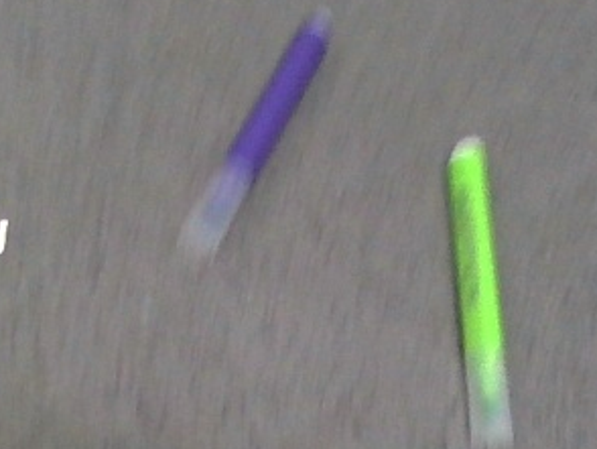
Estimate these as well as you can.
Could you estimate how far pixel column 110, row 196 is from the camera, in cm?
30.0 centimetres
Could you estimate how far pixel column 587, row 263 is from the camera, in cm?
35.5 centimetres
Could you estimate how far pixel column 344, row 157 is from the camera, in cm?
34.3 centimetres
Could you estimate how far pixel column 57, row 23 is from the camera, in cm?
33.4 centimetres
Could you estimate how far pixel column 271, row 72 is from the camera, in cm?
35.5 centimetres
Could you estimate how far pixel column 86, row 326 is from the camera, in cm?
27.1 centimetres
